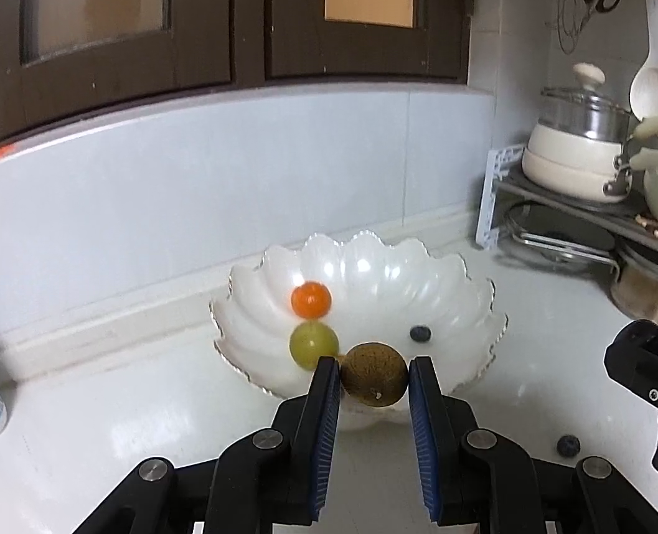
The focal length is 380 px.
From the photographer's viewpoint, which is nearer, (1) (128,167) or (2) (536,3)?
(1) (128,167)

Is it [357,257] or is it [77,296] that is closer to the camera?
[77,296]

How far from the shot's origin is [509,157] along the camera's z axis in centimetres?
52.4

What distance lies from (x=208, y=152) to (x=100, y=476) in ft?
1.112

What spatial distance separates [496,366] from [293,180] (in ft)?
1.034

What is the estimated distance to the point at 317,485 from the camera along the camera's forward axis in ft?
0.238

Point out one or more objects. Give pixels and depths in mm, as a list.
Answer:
- scalloped white bowl [478, 295]: 382 mm
- green grape [313, 343]: 351 mm
- blueberry [420, 334]: 392 mm
- round brown fruit [373, 374]: 119 mm
- orange fruit [311, 300]: 429 mm

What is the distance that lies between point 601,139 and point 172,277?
57.2cm

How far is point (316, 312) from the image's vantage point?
43.4cm

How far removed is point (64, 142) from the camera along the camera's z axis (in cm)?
30.3

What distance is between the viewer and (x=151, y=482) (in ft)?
0.212

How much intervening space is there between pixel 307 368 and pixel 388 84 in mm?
394

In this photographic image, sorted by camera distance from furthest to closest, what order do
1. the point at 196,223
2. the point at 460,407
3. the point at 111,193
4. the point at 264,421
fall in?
the point at 196,223 > the point at 111,193 > the point at 264,421 > the point at 460,407

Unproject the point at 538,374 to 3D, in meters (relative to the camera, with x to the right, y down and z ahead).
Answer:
(0.219, 0.115, 0.349)

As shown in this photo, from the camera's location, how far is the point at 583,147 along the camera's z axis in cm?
40.3

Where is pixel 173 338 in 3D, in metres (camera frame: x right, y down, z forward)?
(-0.187, 0.085, 0.427)

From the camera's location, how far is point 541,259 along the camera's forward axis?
0.562m

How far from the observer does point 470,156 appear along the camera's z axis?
1.885 ft
